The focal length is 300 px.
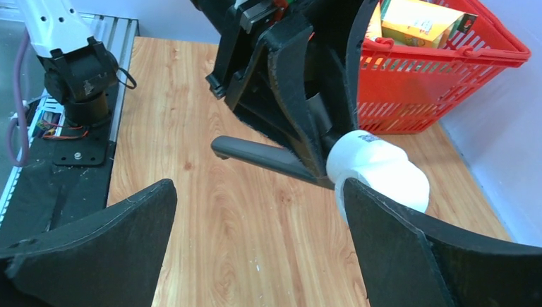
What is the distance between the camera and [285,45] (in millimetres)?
124

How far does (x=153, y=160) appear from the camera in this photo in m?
0.491

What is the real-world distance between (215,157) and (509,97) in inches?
23.41

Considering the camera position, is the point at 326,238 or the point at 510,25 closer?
the point at 326,238

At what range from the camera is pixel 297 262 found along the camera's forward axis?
0.450 meters

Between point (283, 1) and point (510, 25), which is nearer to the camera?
point (283, 1)

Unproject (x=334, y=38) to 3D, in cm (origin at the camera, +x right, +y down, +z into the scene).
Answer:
(3.5, -6.5, 17.1)

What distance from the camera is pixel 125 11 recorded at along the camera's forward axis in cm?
67.3

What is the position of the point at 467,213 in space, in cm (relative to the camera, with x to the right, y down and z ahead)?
(37.9, 11.6, 58.9)

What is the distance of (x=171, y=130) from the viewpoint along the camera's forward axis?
53.6 cm

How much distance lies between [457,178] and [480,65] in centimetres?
25.3

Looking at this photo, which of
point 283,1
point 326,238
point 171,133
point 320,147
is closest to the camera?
point 283,1

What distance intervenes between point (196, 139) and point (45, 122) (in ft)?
0.800

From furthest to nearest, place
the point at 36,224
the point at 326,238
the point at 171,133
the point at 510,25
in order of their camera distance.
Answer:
the point at 510,25 > the point at 171,133 > the point at 326,238 > the point at 36,224

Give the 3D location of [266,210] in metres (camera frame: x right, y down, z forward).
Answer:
(-0.008, 0.092, 0.488)

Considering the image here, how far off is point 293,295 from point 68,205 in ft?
1.110

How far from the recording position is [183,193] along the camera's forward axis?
47.0 centimetres

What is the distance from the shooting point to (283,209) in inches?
19.50

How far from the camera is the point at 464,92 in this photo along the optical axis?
57.3 centimetres

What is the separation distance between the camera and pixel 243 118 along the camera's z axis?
0.211 m

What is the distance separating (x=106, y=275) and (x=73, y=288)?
15 millimetres

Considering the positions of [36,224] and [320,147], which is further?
[36,224]
